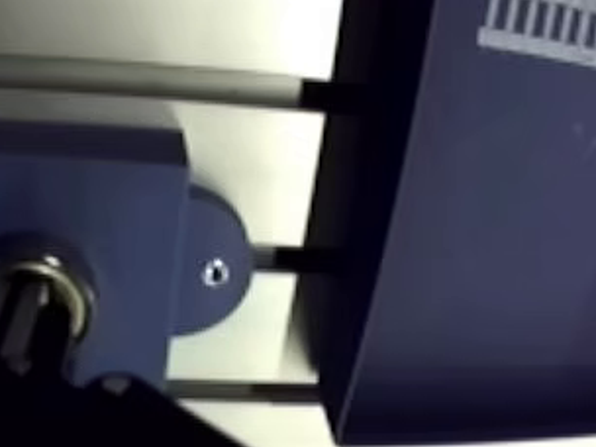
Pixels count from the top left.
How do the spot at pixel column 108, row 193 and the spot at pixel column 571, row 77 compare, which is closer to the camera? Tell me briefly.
That's the spot at pixel column 108, row 193.
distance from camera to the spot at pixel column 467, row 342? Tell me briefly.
I'd say 241 millimetres.
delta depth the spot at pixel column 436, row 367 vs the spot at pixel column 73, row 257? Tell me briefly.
That's about 69 millimetres.
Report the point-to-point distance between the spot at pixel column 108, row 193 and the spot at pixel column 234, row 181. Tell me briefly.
The distance is about 43 millimetres.
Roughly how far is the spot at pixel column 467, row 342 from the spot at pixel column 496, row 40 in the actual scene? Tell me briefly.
~98 millimetres
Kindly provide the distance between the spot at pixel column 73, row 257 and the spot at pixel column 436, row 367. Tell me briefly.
Approximately 127 millimetres.
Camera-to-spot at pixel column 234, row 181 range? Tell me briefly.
Roughly 206 millimetres.
